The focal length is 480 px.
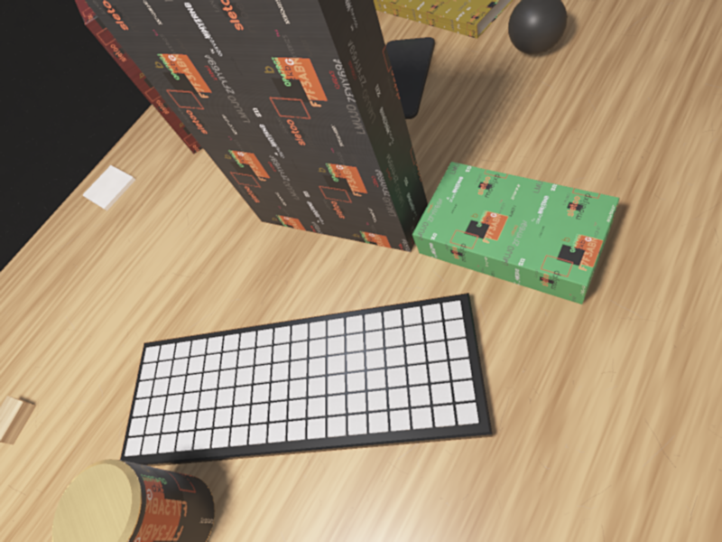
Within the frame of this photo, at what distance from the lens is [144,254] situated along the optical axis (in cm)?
61.9

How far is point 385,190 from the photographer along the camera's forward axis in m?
0.42

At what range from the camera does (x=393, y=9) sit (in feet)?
2.31

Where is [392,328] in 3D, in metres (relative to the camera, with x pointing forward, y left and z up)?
(0.458, -0.030, -0.055)

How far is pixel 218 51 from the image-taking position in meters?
0.34

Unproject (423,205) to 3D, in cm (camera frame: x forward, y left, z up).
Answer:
(51.4, -6.7, 7.0)

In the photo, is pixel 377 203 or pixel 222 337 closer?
pixel 377 203

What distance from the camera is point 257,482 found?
437 mm

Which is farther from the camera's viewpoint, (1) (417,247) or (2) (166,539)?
(1) (417,247)

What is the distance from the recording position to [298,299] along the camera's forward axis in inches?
20.48

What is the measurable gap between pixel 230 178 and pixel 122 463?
290 mm

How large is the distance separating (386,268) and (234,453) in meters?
0.23

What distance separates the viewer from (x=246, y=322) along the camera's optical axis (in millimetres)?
524

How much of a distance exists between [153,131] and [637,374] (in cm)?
71.4

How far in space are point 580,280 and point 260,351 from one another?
30.5 centimetres

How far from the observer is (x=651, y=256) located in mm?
436

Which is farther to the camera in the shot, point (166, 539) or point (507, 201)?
point (507, 201)
